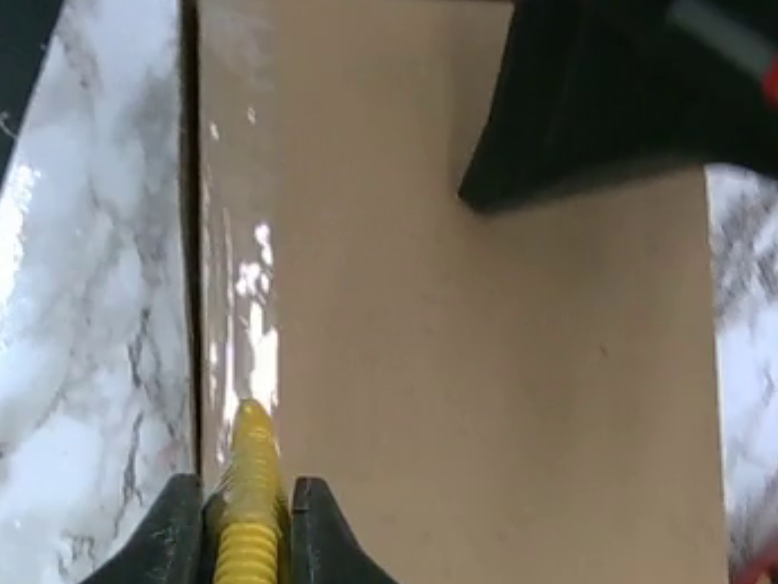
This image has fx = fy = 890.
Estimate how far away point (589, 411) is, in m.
0.303
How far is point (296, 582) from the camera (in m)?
0.101
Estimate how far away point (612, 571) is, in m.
0.300
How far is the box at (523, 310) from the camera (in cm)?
31.3
